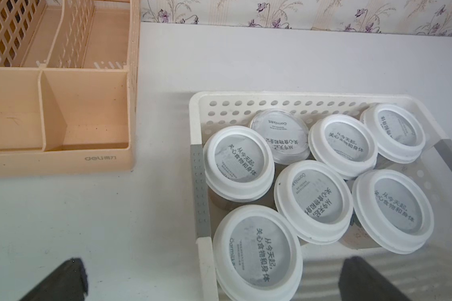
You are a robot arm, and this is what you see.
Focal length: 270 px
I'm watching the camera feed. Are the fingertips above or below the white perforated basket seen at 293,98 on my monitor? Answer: below
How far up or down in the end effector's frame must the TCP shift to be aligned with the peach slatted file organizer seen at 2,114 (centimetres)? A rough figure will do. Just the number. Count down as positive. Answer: 4
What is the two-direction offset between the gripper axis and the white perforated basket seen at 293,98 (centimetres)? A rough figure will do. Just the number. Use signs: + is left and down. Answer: -9, 4
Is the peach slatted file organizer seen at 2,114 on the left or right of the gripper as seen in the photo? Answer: left
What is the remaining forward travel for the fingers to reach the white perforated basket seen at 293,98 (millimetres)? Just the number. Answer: 231
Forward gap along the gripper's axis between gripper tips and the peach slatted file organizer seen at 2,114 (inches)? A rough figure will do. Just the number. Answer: 8
